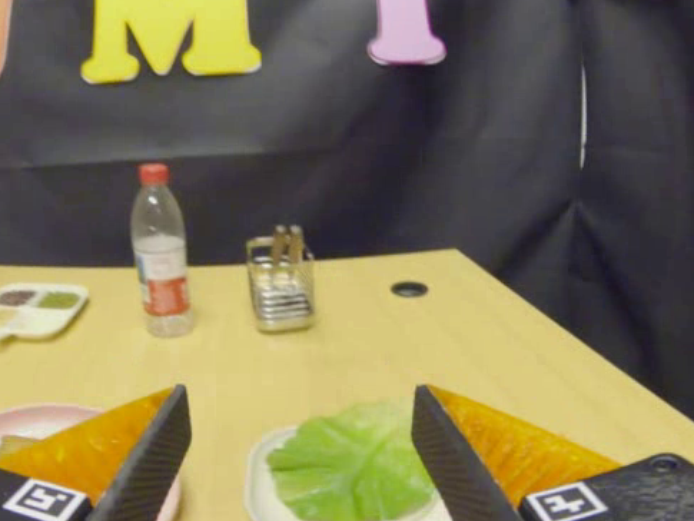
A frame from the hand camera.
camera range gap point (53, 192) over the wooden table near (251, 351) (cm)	24.2
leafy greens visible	1
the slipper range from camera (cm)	slipper not found
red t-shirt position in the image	not found
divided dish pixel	(29, 311)
